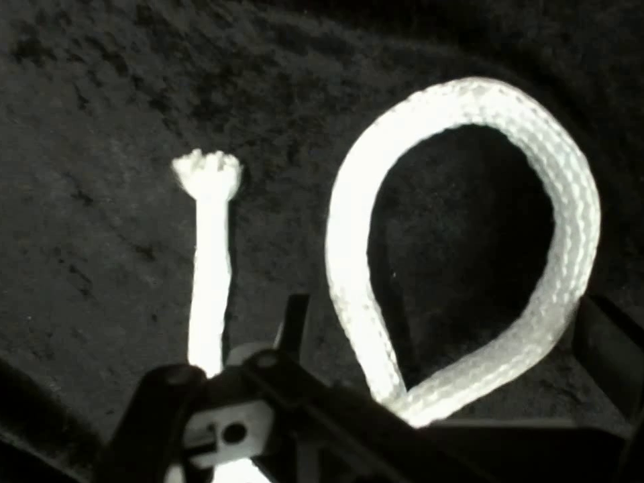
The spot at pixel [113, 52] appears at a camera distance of 18.2 centimetres.
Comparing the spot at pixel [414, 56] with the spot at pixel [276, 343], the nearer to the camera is the spot at pixel [276, 343].
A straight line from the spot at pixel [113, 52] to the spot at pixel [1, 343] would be 15.7 centimetres long.
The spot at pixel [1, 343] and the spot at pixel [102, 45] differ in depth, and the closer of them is the spot at pixel [102, 45].
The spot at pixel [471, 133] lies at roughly 16.2 centimetres from the camera.
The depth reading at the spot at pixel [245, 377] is 11.2 centimetres.
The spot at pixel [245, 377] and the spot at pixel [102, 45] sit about 13.7 centimetres from each other.
